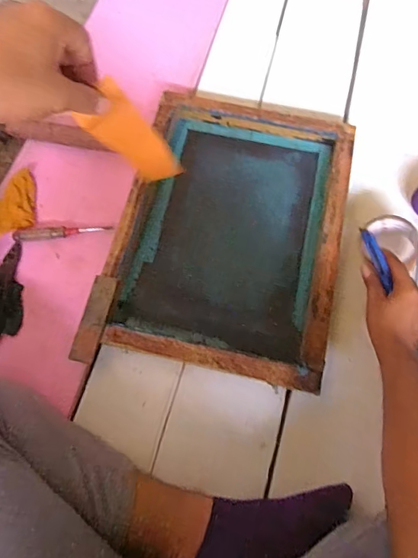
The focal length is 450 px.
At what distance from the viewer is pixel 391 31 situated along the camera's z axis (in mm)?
833

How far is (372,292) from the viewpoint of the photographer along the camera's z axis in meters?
0.633

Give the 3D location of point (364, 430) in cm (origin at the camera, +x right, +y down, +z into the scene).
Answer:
(20.9, 19.5, 62.9)

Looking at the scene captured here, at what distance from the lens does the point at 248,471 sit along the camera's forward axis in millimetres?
668

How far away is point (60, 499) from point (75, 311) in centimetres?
26.3

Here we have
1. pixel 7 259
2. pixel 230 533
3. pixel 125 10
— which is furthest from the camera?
pixel 125 10

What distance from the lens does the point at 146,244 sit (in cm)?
74.8

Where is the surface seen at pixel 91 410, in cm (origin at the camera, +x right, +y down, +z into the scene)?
(-16.9, 18.2, 68.9)

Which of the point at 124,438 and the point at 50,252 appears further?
the point at 50,252

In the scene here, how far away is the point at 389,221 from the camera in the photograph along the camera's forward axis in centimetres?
69.3

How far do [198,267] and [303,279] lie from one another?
0.175 meters

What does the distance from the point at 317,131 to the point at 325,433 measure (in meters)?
0.481

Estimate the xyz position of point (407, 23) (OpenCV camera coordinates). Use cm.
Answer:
(40.7, -52.6, 83.3)

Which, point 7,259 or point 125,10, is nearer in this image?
point 7,259

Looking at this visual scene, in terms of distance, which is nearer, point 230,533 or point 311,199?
point 230,533

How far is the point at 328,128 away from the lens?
742 mm

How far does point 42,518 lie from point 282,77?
78.8cm

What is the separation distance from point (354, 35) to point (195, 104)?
0.373 metres

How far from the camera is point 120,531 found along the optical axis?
1.904 feet

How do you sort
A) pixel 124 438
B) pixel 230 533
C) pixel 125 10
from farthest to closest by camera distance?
pixel 125 10
pixel 124 438
pixel 230 533

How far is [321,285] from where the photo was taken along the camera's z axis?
2.266ft

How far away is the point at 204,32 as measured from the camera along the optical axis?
0.852 meters

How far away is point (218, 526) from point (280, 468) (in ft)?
0.369
